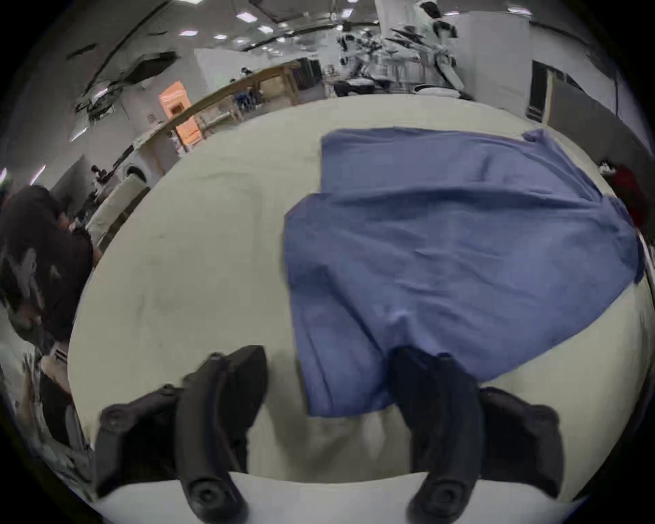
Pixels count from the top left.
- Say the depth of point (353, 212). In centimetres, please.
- It's roughly 17.4cm from the lens.
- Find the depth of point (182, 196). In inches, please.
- That's 13.1in.
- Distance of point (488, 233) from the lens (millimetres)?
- Its depth is about 142mm.
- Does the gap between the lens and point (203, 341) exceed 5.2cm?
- Yes
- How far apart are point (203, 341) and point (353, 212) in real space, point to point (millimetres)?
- Best guess: 173mm.
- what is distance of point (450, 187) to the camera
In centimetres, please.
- 16.2cm or so.
